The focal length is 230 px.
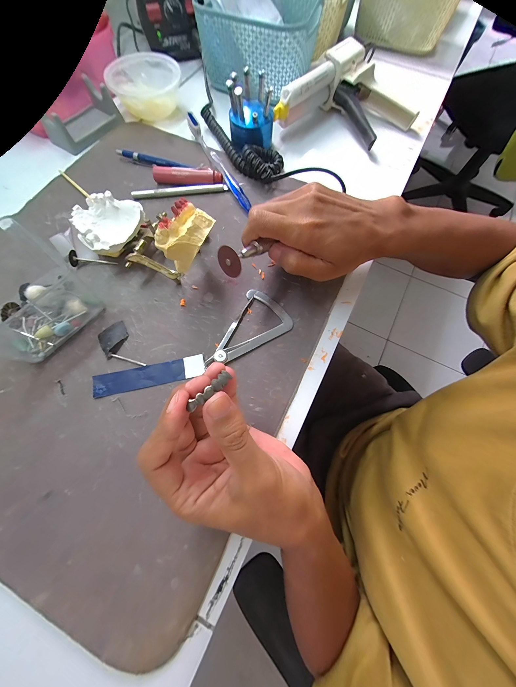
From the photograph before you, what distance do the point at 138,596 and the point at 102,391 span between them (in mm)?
158

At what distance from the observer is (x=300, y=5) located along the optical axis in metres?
0.34

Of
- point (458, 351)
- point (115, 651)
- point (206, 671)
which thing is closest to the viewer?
point (115, 651)

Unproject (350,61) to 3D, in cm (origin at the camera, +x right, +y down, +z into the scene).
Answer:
(13.0, -39.7, 33.0)

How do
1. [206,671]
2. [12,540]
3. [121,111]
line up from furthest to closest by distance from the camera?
[206,671]
[121,111]
[12,540]

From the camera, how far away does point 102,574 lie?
6.84 inches

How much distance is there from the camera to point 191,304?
0.826 feet

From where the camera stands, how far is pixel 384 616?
0.652 feet

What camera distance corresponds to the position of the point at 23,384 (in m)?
0.22

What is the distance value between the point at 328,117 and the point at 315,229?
321 mm

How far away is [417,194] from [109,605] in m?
1.67

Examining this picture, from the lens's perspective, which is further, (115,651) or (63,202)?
(63,202)

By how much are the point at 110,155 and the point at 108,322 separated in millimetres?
260

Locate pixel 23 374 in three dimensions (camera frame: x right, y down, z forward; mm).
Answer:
(-223, 30, 224)

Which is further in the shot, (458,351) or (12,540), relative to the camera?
(458,351)

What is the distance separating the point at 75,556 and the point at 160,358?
0.16 meters

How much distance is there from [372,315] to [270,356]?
893 millimetres

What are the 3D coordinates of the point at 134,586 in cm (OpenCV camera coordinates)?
(-9.0, 17.8, 17.2)

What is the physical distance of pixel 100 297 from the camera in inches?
9.94

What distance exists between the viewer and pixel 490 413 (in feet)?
0.75

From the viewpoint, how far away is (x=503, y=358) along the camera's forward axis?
262 mm

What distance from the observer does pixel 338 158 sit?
1.266 ft

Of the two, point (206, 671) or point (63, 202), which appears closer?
point (63, 202)
